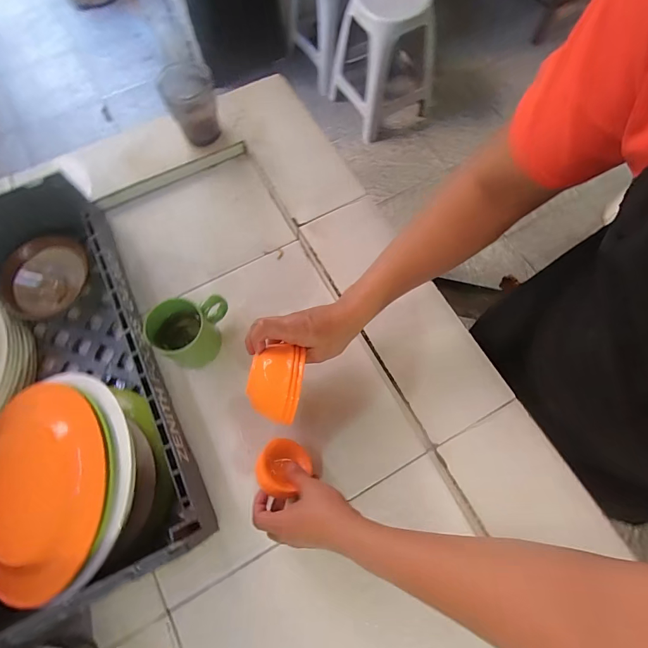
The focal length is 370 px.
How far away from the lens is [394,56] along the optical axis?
5.049ft

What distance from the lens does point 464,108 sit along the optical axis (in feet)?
5.412

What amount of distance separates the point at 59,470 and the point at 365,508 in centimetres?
38.2

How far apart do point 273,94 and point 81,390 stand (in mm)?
582

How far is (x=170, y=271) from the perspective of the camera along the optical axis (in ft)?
2.054

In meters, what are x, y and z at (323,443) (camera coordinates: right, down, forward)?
(0.000, 0.171, 0.525)

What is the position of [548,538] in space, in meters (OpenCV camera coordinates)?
(0.273, 0.262, 0.450)

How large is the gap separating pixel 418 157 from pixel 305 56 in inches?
24.44

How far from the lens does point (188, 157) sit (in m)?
0.660

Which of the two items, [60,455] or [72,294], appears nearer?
[60,455]

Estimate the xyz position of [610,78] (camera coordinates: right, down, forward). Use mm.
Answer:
(179, -153, 231)

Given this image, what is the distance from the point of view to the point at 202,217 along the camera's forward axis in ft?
2.172

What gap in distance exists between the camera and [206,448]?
1.719 ft

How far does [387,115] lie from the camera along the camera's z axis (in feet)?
5.479

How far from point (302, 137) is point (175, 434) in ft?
1.769

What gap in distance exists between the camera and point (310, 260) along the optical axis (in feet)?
2.034

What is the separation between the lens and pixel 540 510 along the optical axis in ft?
1.508

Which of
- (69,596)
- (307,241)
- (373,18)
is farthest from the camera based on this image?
(373,18)

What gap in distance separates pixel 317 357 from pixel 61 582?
369 mm

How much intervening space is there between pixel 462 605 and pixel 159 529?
36.8 cm

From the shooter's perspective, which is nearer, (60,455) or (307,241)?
(60,455)

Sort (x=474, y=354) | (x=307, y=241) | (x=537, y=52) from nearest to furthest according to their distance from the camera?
(x=474, y=354)
(x=307, y=241)
(x=537, y=52)
